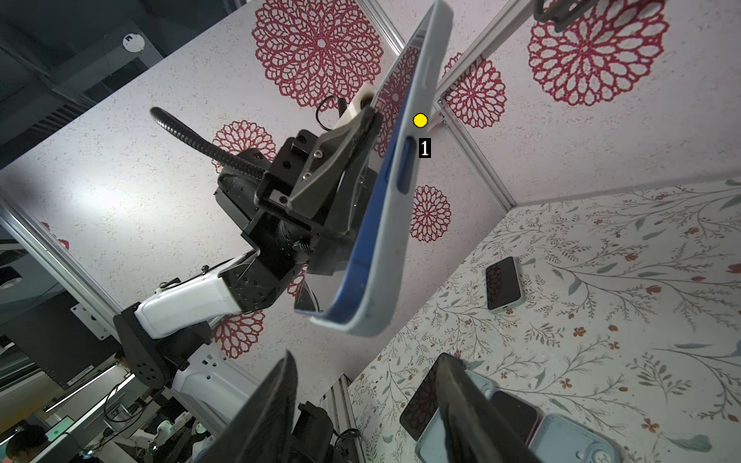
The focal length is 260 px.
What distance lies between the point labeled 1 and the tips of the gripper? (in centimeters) 8.9 cm.
